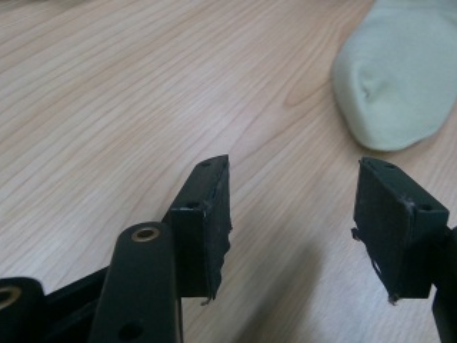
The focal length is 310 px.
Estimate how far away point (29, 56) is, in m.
0.147
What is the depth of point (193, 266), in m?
0.074
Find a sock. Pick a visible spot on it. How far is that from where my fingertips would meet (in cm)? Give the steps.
Where the fingertips would meet: at (292, 192), depth ≈ 11.4 cm
Sock: at (412, 49), depth ≈ 18.5 cm
Forward = object depth − fingertip depth = 18.5 − 11.4 = 7.1 cm
Right of the fingertips ≈ 7.8 cm
Down from the fingertips ≈ -8.1 cm
Total distance = √(forward² + right² + down²) = √(7.1² + 7.8² + (-8.1)²) = 13.3 cm
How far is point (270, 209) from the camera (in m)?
0.126
